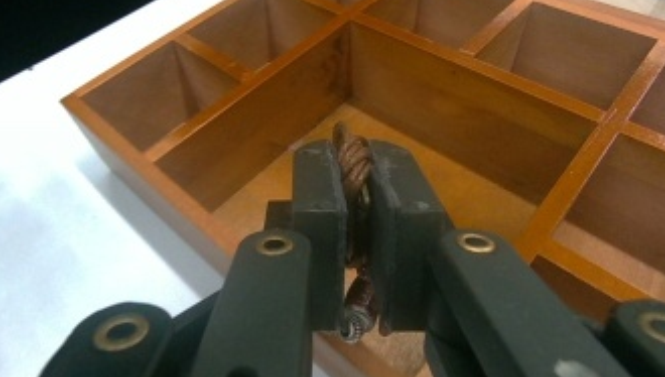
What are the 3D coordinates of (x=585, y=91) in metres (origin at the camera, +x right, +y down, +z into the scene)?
(0.127, -0.049, 0.224)

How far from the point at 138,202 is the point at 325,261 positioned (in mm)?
165

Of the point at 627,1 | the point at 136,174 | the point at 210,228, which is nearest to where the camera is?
the point at 210,228

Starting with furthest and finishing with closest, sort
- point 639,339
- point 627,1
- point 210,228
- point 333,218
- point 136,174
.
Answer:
1. point 627,1
2. point 136,174
3. point 210,228
4. point 333,218
5. point 639,339

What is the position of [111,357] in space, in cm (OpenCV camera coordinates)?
(-2.7, 2.1, 5.3)

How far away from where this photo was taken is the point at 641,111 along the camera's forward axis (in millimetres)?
214

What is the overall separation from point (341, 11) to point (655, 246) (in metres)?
0.172

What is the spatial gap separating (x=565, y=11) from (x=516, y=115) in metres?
0.067

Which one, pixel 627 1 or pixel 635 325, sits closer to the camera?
pixel 635 325

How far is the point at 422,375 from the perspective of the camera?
161mm

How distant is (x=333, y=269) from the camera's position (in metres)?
0.085

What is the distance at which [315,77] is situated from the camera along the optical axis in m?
0.214

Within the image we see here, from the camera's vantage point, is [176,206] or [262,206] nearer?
[176,206]

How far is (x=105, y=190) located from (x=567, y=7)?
0.247m

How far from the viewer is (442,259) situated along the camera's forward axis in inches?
2.93

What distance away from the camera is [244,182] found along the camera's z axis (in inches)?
8.40

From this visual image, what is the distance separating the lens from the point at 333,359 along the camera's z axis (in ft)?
0.431

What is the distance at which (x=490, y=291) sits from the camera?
0.064m

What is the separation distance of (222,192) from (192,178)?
2.3 cm

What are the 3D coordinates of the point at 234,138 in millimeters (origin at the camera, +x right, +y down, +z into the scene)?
(-43, -22, 191)

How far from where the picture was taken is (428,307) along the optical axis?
8.3 centimetres

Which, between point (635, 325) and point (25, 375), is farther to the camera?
point (25, 375)

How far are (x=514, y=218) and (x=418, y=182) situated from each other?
128 millimetres
